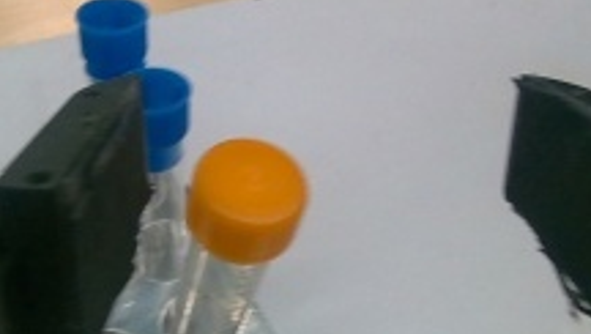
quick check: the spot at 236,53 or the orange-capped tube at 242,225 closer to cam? orange-capped tube at 242,225
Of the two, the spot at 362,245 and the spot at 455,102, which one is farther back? spot at 455,102
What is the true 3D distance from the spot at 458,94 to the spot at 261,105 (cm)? 12
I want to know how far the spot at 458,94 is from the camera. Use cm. 35
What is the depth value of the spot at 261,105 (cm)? 31
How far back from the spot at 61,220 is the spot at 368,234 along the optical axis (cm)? 20
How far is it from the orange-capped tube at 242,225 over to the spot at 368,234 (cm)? 17
